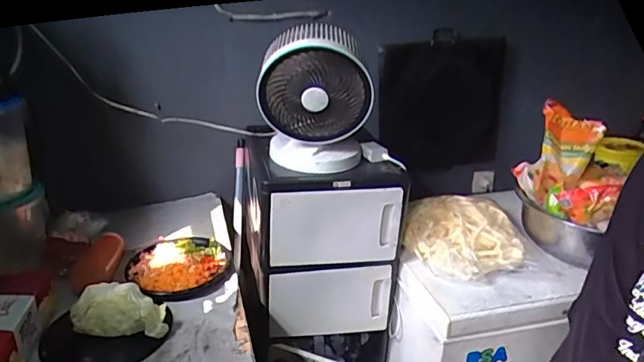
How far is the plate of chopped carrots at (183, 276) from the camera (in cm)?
108.0
